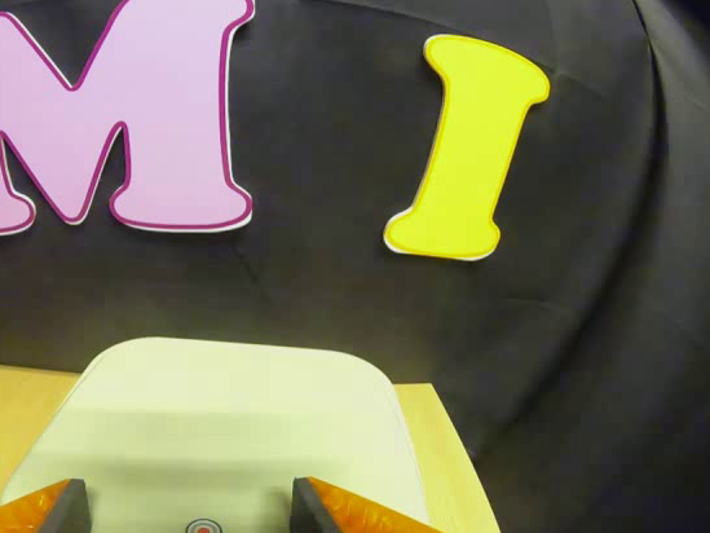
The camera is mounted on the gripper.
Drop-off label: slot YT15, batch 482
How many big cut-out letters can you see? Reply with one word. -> Two
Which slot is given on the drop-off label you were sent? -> The slot on the label is YT15.
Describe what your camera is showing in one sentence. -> A pink M and a yellow I are set against black fabric, above a pale rounded panel on a light wooden surface, with orange-and-grey gripper fingers at the bottom edge.
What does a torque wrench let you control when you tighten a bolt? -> How much turning force is applied
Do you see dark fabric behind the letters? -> Yes, there is dark fabric behind the letters.
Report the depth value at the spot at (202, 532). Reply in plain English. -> Roughly 123 mm.
